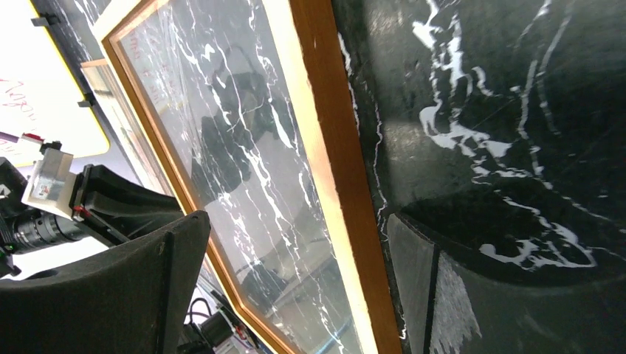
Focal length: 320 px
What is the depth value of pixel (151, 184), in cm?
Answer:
I'd estimate 64 cm.
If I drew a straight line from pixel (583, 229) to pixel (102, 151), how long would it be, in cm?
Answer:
Around 83 cm, point to point.
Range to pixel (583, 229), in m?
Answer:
0.09 m or so.
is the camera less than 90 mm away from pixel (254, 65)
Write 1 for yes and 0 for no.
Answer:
0
